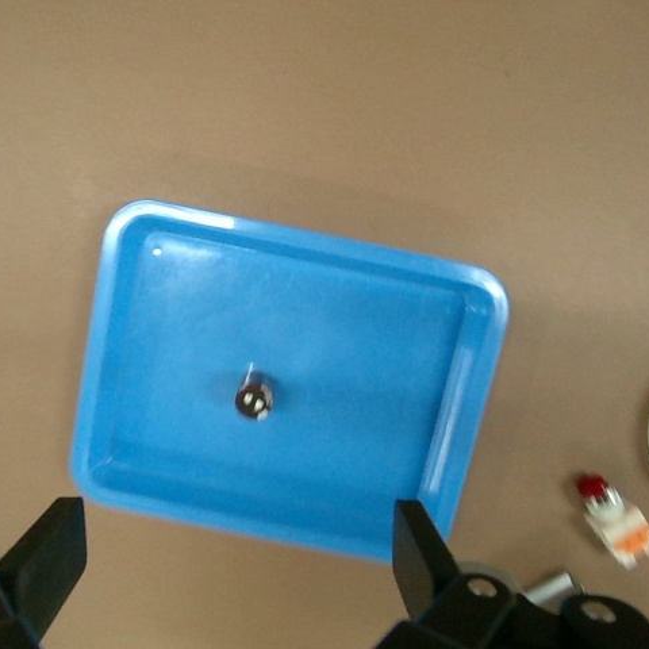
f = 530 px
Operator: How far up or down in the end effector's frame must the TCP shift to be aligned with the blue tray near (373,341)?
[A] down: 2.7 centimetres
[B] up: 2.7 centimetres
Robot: B
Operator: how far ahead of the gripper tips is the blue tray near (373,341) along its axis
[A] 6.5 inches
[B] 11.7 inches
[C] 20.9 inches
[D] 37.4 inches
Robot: B
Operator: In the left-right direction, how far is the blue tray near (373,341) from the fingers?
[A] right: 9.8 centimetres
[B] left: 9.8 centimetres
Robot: A
